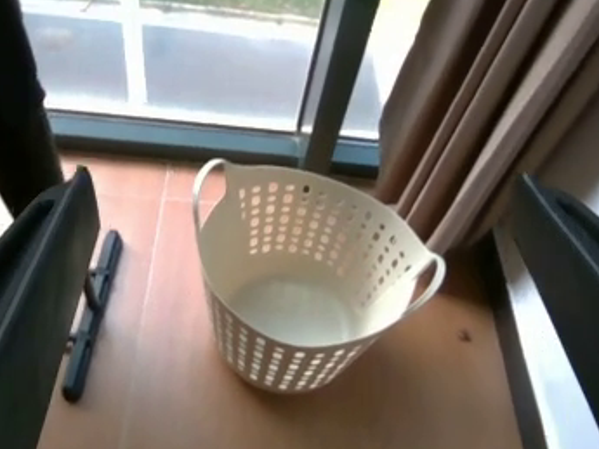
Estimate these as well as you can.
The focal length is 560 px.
distance camera to pixel 374,253: 1.13 meters
true distance pixel 389,96 to pixel 87,141: 0.79 meters
range pixel 429,356 to pixel 410,170: 0.43 meters
camera depth of pixel 514,344: 1.25 meters
